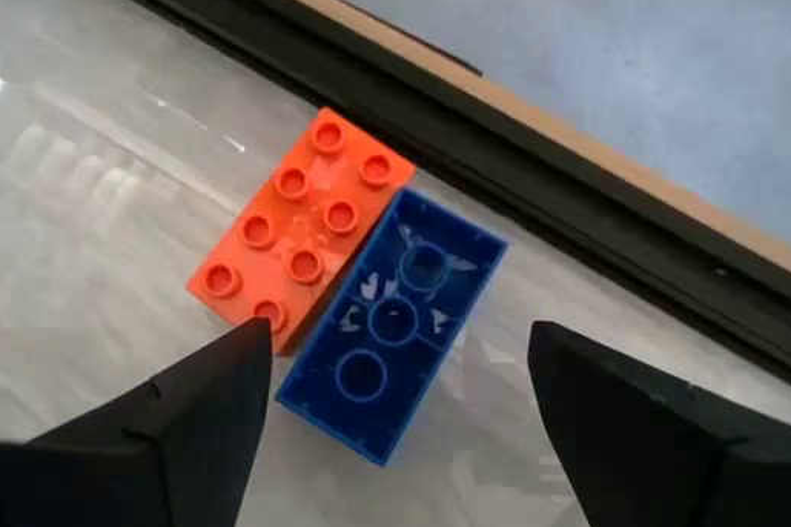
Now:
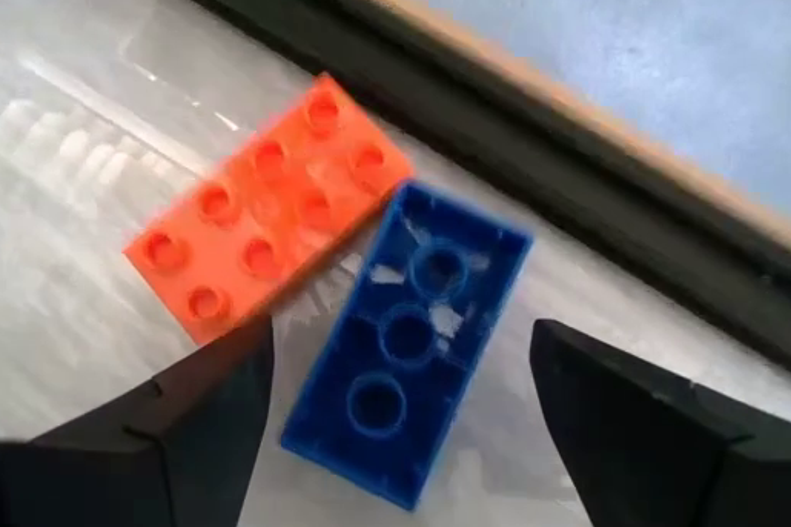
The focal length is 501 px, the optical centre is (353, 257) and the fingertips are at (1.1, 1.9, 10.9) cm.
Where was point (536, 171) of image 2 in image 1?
[521, 188]
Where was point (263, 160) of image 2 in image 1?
[286, 184]
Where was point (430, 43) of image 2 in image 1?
[421, 75]
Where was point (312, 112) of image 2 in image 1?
[319, 137]
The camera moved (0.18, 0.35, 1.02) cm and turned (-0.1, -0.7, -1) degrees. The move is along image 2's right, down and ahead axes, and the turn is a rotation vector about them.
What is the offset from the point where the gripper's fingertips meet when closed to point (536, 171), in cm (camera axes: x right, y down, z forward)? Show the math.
Same point in image 1: (521, 188)
Lens distortion: small
Corrected for the turn = (521, 188) rotated by (0.1, 0.7, 1) degrees = (529, 190)
Parallax in y = 190 - 171 = 19 px
Pixels from centre = 190 - 257 = -67 px
Depth = (focal length × move down - pixels from centre × move ahead) / parallax = (501 × 0.35 - (-67) × 1.02) / 19 = (175.35 - (-68.34)) / 19 = 243.69 / 19 = 12.8 cm
Right of the camera = (x - centre x) × depth / focal length = (536 - 353) × 12.8 / 501 = 4.7 cm
Down from the camera = (y - centre y) × depth / focal length = (171 - 257) × 12.8 / 501 = -2.2 cm
From the fingertips = (right, down, depth) - fingertips = (4.7, -2.2, 12.8) - (1.1, 1.9, 10.9) = (3.6, -4.1, 1.9) cm
If I closed now, would that point be between the fingertips? no
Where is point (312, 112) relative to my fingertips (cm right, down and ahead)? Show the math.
Same point in image 1: (319, 137)
Lens distortion: small
Corrected for the turn = (319, 137) rotated by (0.1, 0.7, 1) degrees = (327, 136)
Parallax in y = 136 - 112 = 24 px
Pixels from centre = 136 - 257 = -121 px
Depth = (focal length × move down - pixels from centre × move ahead) / parallax = (501 × 0.35 - (-121) × 1.02) / 24 = (175.35 - (-123.42)) / 24 = 298.77 / 24 = 12.4 cm
Right of the camera = (x - centre x) × depth / focal length = (312 - 353) × 12.4 / 501 = -1.0 cm
Down from the camera = (y - centre y) × depth / focal length = (112 - 257) × 12.4 / 501 = -3.6 cm
From the fingertips = (right, down, depth) - fingertips = (-1.0, -3.6, 12.4) - (1.1, 1.9, 10.9) = (-2.1, -5.5, 1.5) cm
If I closed now, would that point be between the fingertips? no
